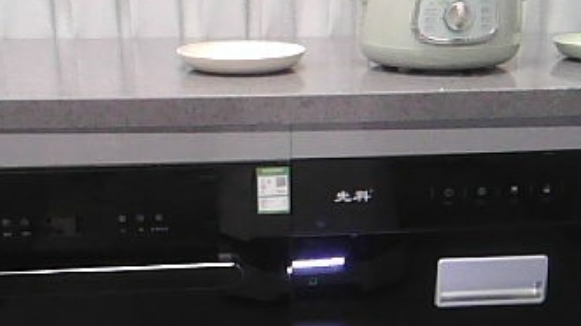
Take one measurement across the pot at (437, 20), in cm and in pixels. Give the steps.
Actual span ≈ 23.1 cm
Edges: (361, 21), (521, 19)
Span in pixels = √((521 − 361)² + (21 − 19)²) = 160 px
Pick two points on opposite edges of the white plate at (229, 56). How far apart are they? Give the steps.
Actual span ≈ 17.4 cm
Edges: (181, 56), (300, 56)
Span in pixels = 300 − 181 = 119 px
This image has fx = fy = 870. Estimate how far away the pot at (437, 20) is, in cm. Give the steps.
Depth = focal length × actual span ÷ span in pixels = 870 × 23.1 ÷ 160 = 125.6 cm
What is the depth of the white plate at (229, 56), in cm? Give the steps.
Depth = focal length × actual span ÷ span in pixels = 870 × 17.4 ÷ 119 = 127.2 cm
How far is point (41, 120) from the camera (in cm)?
110.8
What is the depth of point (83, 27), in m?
1.69
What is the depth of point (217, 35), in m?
1.72
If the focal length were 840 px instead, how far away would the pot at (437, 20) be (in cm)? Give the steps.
Depth = focal length × actual span ÷ span in pixels = 840 × 23.1 ÷ 160 = 121.3 cm
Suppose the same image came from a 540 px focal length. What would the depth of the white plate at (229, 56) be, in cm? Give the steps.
Depth = focal length × actual span ÷ span in pixels = 540 × 17.4 ÷ 119 = 79.0 cm
